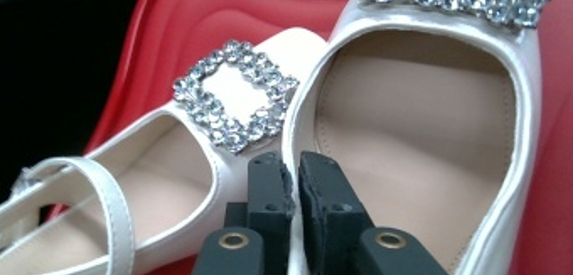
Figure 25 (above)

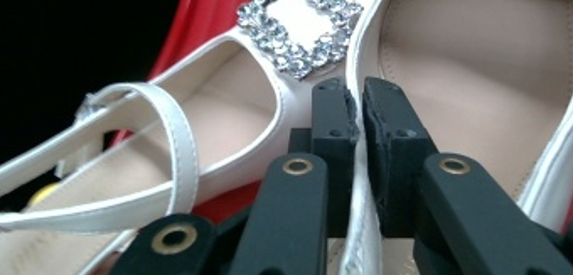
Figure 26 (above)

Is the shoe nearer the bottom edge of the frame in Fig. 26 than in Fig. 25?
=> No
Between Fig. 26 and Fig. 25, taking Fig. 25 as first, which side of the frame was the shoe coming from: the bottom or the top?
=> The bottom
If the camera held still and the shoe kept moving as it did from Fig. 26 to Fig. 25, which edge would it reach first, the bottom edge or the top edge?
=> The bottom edge
